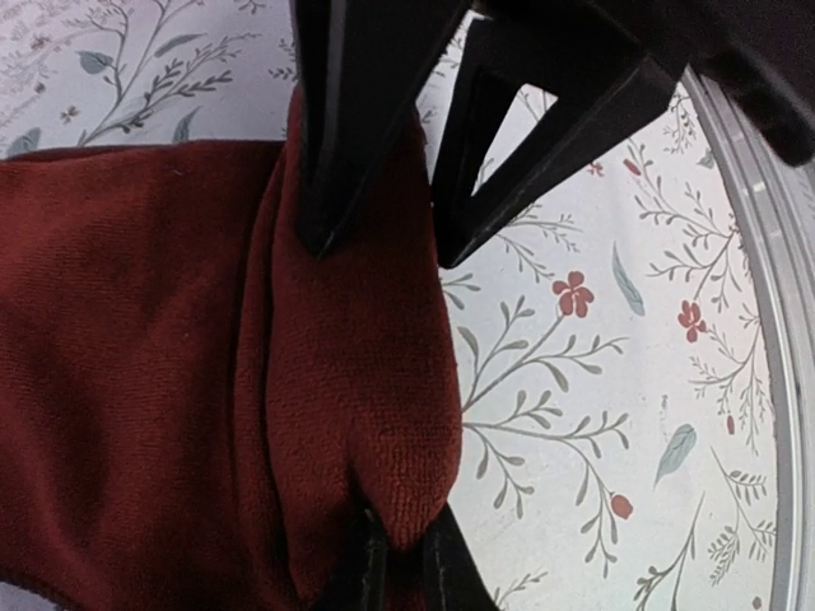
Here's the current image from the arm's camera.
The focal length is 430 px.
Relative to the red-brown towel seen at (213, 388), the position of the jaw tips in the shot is lower.
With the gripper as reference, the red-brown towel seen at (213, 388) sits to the left.
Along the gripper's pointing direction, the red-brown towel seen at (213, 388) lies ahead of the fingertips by 2.2 centimetres.
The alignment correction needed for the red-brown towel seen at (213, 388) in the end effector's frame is 5.0 centimetres left and 2.1 centimetres up.
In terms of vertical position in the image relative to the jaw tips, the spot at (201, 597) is further down.
